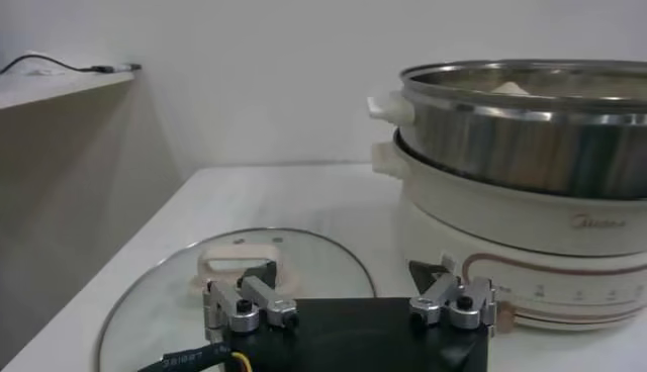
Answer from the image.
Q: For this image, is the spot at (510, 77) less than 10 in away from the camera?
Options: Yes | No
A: No
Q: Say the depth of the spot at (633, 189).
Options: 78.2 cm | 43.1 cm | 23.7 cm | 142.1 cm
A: 23.7 cm
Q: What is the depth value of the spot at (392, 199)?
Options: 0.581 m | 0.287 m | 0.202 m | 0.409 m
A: 0.581 m
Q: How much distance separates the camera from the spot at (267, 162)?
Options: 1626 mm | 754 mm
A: 754 mm
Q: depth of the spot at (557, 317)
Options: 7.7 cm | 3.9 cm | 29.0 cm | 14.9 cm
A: 29.0 cm
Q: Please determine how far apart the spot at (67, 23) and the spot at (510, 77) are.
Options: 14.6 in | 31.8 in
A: 31.8 in
